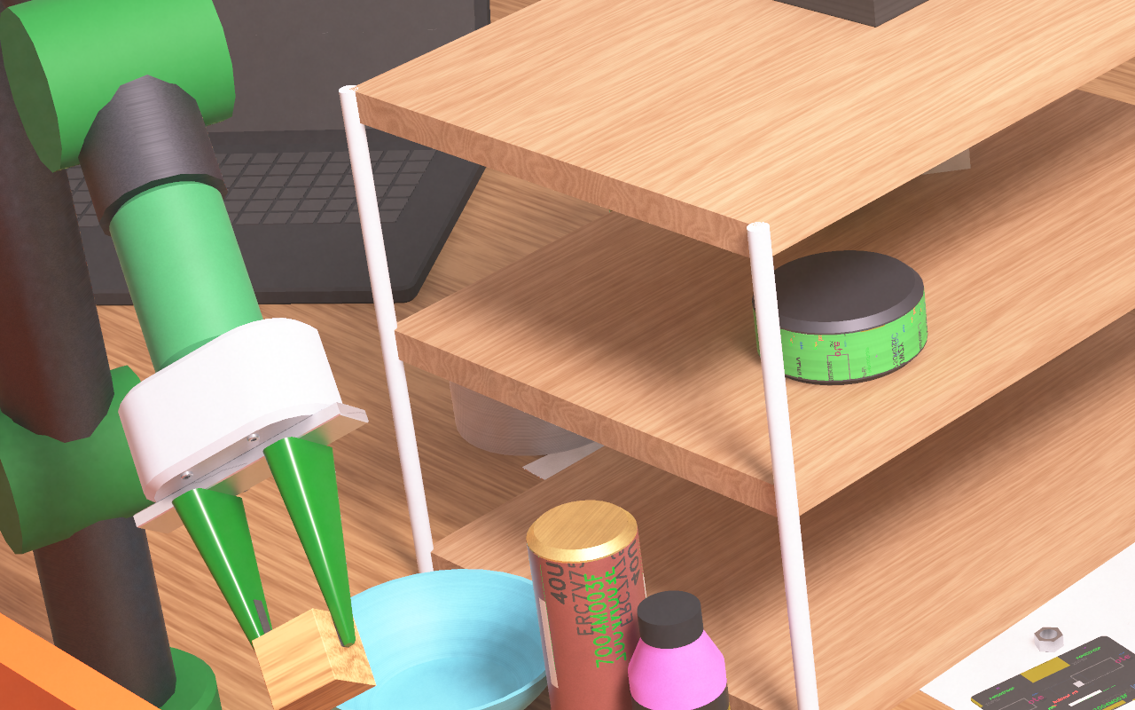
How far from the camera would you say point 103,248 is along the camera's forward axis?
2203 millimetres

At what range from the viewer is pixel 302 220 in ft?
7.225

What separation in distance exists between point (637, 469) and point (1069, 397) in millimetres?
246

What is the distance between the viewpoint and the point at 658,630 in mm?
1541

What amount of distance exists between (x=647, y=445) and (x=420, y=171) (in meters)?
0.678

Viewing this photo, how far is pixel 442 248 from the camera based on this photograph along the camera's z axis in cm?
216.3

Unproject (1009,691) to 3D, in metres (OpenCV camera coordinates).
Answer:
(0.218, 0.166, 1.641)

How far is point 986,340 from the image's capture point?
1.644 metres

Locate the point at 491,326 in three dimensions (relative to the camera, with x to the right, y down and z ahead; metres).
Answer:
(-0.039, -0.015, 1.723)

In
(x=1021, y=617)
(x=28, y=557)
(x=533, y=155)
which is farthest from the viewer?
(x=28, y=557)

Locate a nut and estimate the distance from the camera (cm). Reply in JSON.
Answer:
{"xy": [1048, 639], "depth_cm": 166.7}

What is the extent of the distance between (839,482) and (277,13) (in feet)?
2.839

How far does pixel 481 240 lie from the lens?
217.2 centimetres

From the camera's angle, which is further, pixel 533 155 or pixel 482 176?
pixel 482 176

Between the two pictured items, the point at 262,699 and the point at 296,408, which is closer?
the point at 296,408

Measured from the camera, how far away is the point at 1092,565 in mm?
1729

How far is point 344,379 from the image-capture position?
6.637 ft

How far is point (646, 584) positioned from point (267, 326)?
18.20 inches

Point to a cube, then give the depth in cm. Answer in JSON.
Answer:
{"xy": [311, 664], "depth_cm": 129.5}
